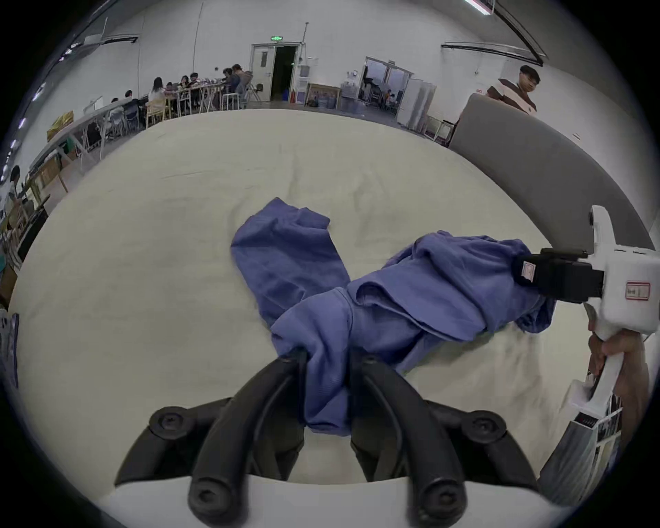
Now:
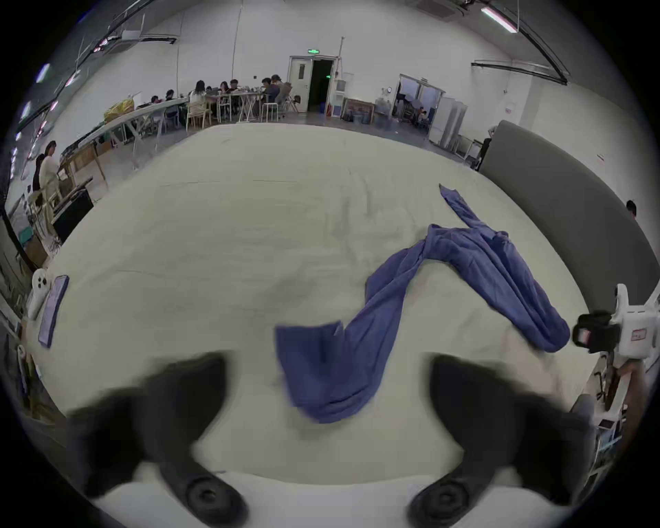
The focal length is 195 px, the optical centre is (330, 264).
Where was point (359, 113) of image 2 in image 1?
[324, 99]
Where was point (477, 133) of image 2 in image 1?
[447, 113]
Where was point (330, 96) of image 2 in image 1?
[294, 83]
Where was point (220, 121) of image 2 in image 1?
[181, 117]
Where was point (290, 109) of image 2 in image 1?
[252, 98]
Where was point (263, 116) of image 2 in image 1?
[224, 107]
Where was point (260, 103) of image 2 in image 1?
[220, 94]
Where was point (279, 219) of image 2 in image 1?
[167, 226]
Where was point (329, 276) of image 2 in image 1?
[204, 306]
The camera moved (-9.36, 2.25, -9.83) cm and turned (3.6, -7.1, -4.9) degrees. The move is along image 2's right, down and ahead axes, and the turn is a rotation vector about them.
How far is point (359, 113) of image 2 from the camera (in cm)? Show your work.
In image 1: (324, 99)
Lens distortion: too large to triangulate
Depth by eye ≈ 486.1 cm
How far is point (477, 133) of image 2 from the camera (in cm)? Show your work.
In image 1: (447, 113)
Lens distortion: too large to triangulate
Depth by eye ≈ 495.9 cm
